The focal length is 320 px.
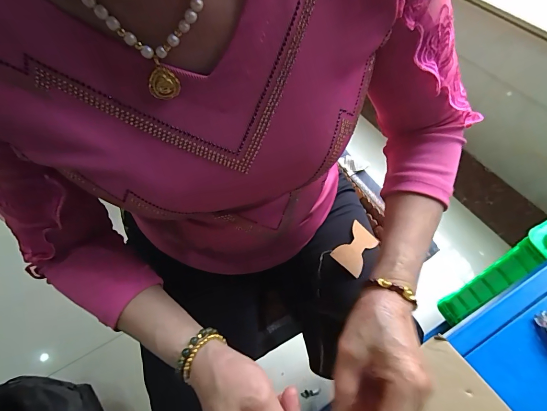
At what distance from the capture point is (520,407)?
28.3cm

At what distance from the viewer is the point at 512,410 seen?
279 mm

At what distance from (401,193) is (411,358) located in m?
0.151

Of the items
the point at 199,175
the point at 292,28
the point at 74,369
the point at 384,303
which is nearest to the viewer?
the point at 292,28

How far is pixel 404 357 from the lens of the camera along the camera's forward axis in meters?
0.237

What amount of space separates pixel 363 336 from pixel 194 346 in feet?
0.446

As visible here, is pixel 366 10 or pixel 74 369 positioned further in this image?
pixel 74 369

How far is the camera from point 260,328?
0.495m

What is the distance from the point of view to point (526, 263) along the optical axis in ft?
1.757

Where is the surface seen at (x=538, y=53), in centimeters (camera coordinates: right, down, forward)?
(83.2, -47.5, 101.1)

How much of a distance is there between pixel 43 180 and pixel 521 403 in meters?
0.452

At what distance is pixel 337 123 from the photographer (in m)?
0.243

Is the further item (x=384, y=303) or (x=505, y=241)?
(x=505, y=241)

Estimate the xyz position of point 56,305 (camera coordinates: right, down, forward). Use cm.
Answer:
(-115.4, 53.4, 169.5)

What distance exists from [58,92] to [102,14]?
58mm

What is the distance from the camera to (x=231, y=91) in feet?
0.697

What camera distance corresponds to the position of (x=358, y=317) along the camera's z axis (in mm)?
261

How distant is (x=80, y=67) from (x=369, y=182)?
1.699 feet

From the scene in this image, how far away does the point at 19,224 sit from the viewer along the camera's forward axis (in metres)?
0.275

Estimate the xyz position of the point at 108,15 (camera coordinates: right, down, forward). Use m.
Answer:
(-0.087, -0.101, 0.173)

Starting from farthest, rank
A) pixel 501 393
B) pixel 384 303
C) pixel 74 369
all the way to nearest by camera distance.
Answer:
1. pixel 74 369
2. pixel 501 393
3. pixel 384 303

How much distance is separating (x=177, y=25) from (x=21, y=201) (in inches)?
7.44

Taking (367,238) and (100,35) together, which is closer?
(100,35)
